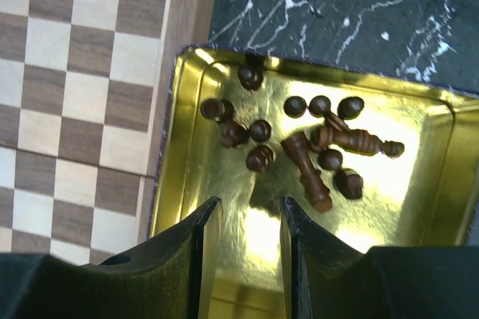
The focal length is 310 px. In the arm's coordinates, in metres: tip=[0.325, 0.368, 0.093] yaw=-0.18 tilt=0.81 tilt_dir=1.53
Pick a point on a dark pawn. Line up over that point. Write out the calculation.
Dark pawn: pixel (261, 156)
Where the gripper would land: (266, 184)
Offset right in the image ≈ -0.002 m
Offset up in the image ≈ 0.020 m
Image right, in the arm's axes = (cos(yaw), sin(yaw)) = (cos(-0.18), sin(-0.18)) = (0.984, -0.179)
Image up, in the arm's axes = (-sin(yaw), cos(yaw)) = (0.179, 0.984)
Move = offset right × image right + offset up × image up = -0.002 × (0.984, -0.179) + 0.020 × (0.179, 0.984) = (0.002, 0.020) m
Target = tip + move = (0.325, 0.368) + (0.002, 0.020) = (0.327, 0.388) m
Length of the move = √(0.002² + 0.020²) = 0.02010 m
Already lined up (within 0.02 m)? 0.02010 ≥ 0.02, so no
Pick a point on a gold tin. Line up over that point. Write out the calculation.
Gold tin: pixel (413, 210)
Where the gripper would land: (266, 184)
Offset right in the image ≈ 0.099 m
Offset up in the image ≈ -0.018 m
Image right, in the arm's axes = (cos(yaw), sin(yaw)) = (cos(-0.18), sin(-0.18)) = (0.984, -0.179)
Image up, in the arm's axes = (-sin(yaw), cos(yaw)) = (0.179, 0.984)
Move = offset right × image right + offset up × image up = 0.099 × (0.984, -0.179) + (-0.018) × (0.179, 0.984) = (0.094, -0.035) m
Target = tip + move = (0.325, 0.368) + (0.094, -0.035) = (0.419, 0.333) m
Length of the move = √(0.094² + (-0.035)²) = 0.100 m
Already lined up (within 0.02 m)? 0.100 ≥ 0.02, so no
